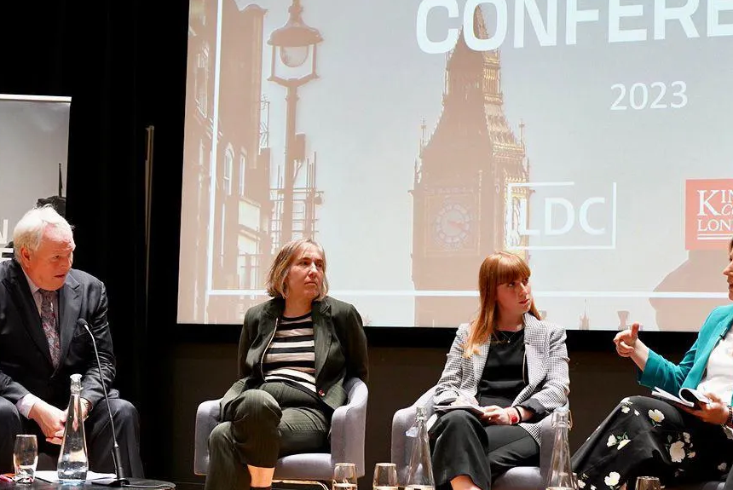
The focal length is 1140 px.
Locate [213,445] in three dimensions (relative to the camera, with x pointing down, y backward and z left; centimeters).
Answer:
(69, -390, 52)

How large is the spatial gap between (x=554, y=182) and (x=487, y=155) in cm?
36

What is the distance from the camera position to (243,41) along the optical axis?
584cm

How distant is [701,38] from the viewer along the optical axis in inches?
195

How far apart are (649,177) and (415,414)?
1851 mm

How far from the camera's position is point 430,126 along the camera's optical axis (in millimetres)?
5419

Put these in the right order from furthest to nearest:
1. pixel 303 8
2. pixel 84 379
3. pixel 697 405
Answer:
pixel 303 8 → pixel 84 379 → pixel 697 405

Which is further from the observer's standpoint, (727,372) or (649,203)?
(649,203)

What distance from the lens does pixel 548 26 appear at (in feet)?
17.1

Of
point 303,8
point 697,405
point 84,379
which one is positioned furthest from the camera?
point 303,8

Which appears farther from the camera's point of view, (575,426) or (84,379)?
(575,426)

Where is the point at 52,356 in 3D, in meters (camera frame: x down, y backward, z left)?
(0.38, -3.93, 1.08)

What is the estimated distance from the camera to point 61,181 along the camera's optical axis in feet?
18.9

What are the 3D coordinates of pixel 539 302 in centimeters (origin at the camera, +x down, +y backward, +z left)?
(26, -511, -78)

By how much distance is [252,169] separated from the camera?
18.8 feet

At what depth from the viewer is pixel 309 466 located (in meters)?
3.92

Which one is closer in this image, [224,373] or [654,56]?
[654,56]

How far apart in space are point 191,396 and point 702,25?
3153mm

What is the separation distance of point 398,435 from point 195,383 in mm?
2275

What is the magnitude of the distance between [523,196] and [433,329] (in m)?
0.75

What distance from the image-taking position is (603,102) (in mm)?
5093

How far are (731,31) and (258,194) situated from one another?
7.80 ft

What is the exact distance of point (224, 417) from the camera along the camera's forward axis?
13.0ft
